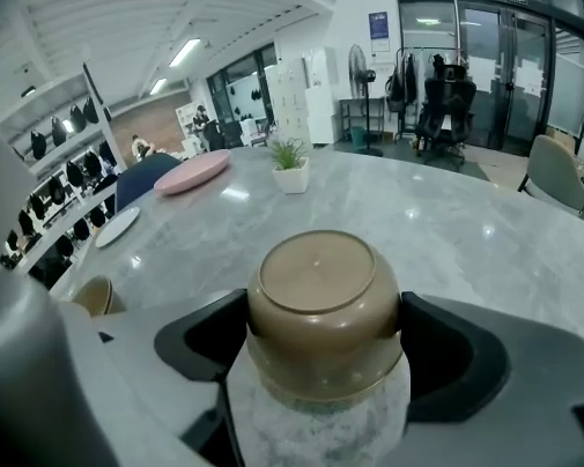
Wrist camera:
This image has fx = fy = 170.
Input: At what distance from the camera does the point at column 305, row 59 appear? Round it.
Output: 2.1 metres.
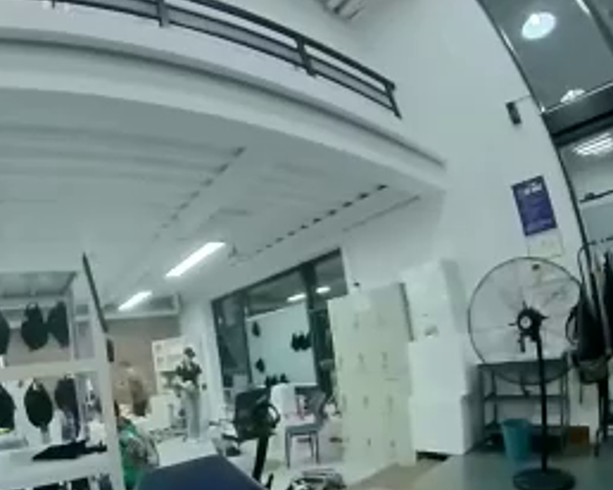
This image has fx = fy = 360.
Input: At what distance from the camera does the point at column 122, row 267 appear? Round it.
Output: 4.3 metres.
